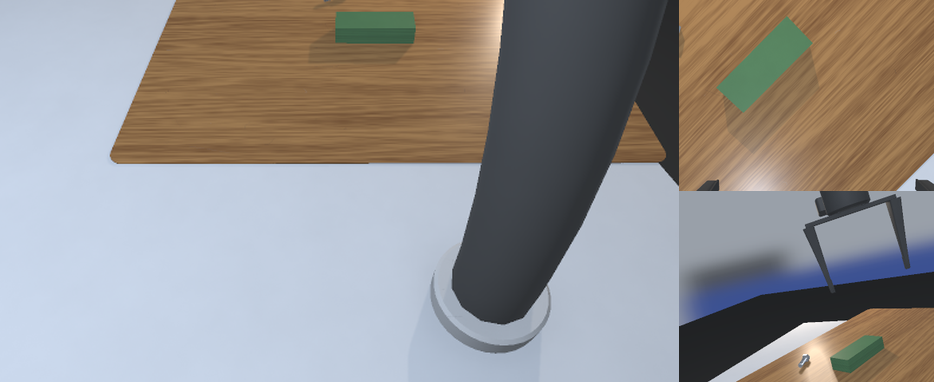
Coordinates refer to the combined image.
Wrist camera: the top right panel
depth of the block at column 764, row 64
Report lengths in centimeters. Roughly 22.3 centimeters.
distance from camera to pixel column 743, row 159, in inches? Roughly 10.1 inches.
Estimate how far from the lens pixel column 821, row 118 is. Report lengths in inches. Roughly 10.3 inches.
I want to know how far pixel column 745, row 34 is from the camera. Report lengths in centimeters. Roughly 23.7 centimeters.
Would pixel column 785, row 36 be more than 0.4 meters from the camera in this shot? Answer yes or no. No.
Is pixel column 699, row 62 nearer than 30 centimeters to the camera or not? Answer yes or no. Yes.
